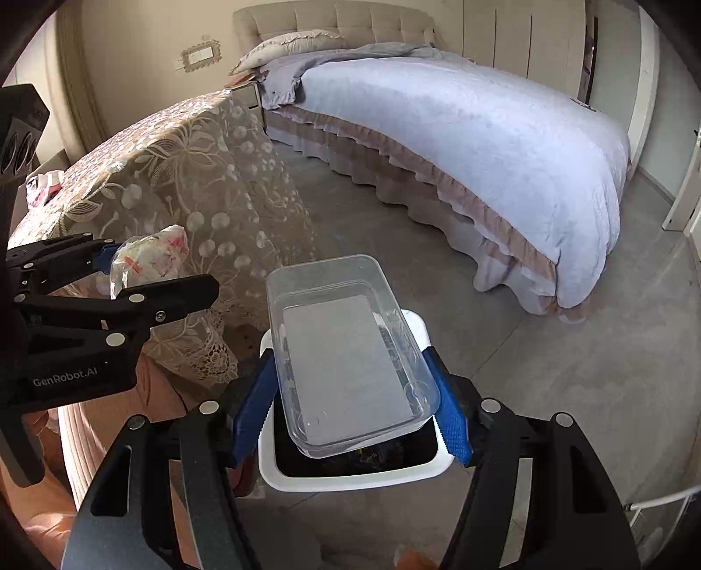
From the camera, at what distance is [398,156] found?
71.2cm

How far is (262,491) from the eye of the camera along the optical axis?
417 millimetres

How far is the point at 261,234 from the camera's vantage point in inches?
13.58

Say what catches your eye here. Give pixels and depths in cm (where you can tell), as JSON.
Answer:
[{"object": "cloth-draped counter", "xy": [184, 176], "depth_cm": 22.4}, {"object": "clear plastic tub", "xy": [346, 351]}, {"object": "white bin", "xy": [352, 481], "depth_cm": 21.3}]

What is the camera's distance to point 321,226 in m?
0.900

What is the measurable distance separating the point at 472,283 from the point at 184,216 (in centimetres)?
69.6

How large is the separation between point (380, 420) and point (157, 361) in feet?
0.967

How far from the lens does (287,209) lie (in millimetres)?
540

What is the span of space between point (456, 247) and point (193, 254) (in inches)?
26.97

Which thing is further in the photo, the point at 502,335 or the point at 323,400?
the point at 502,335

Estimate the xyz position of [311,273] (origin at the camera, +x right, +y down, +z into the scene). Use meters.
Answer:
(-0.021, -0.008, 0.146)

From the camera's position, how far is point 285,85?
96.4 cm

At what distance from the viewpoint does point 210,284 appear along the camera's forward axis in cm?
11.6

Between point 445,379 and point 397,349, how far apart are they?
30 millimetres

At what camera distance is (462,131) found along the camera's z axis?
490 mm

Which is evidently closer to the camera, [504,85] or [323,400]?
[323,400]

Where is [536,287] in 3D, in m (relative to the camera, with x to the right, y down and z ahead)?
(0.389, -0.002, 0.466)

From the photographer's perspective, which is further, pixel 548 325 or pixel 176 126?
pixel 548 325
